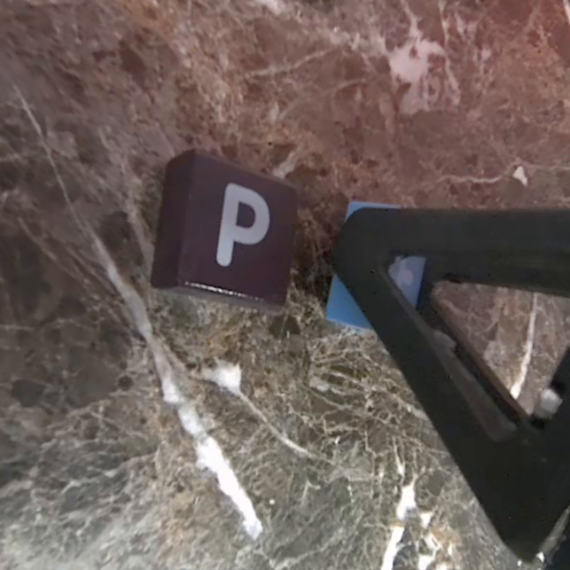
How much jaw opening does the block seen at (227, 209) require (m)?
0.03 m
